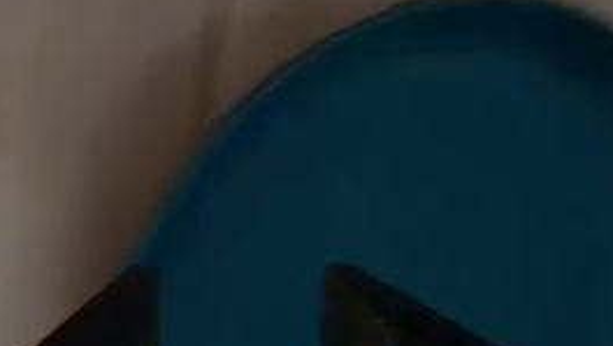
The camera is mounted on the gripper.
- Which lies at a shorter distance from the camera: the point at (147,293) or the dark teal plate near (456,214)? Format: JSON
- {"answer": "point at (147,293)"}
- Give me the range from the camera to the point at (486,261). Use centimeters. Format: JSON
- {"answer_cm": 23.9}
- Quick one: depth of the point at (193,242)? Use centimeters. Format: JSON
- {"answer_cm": 18.4}
